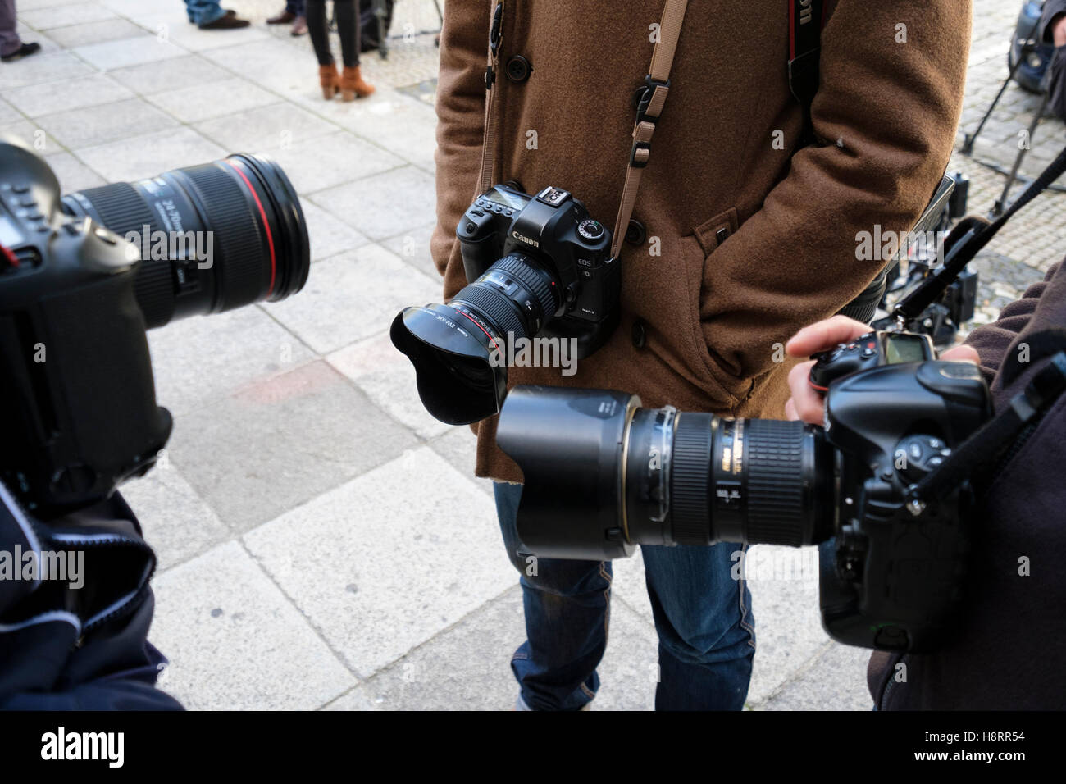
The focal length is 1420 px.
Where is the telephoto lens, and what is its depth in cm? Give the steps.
Position in the image: (659, 476)
Edge pixels: (499, 444), (831, 492)
Apparent span = sqrt((831 - 499)**2 + (492 - 444)**2) = 335 px
Physical span ~ 19.9 cm
Distance from the camera = focal length * physical span / apparent span = 1420 * 19.9 / 335 = 84.4 cm
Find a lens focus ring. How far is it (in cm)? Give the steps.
Position in the image: (692, 479)
Edge pixels: (690, 543), (693, 413)
Apparent span = sqrt((693 - 690)**2 + (543 - 413)**2) = 130 px
Physical span ~ 7.7 cm
Distance from the camera = focal length * physical span / apparent span = 1420 * 7.7 / 130 = 84.1 cm
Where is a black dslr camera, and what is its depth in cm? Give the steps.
Position in the image: (770, 481)
Edge pixels: (501, 447), (970, 499)
Apparent span = sqrt((970 - 501)**2 + (499 - 447)**2) = 472 px
Physical span ~ 27.3 cm
Distance from the camera = focal length * physical span / apparent span = 1420 * 27.3 / 472 = 82.1 cm
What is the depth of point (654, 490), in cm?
83.8
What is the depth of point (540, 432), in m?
0.839
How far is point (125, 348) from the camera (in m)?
0.750
